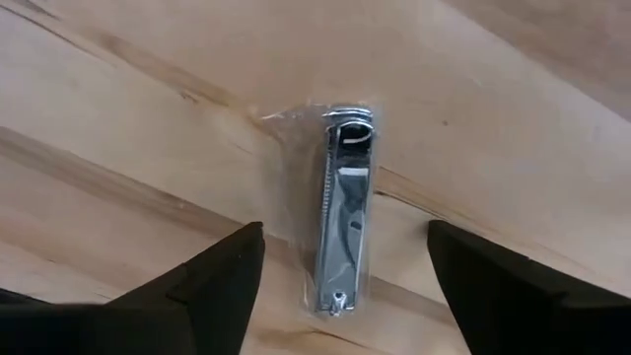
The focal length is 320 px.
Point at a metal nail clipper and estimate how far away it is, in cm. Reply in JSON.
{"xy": [347, 192], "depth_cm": 9.5}
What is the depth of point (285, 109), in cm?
8.5
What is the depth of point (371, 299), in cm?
12.6
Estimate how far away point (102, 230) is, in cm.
11.7
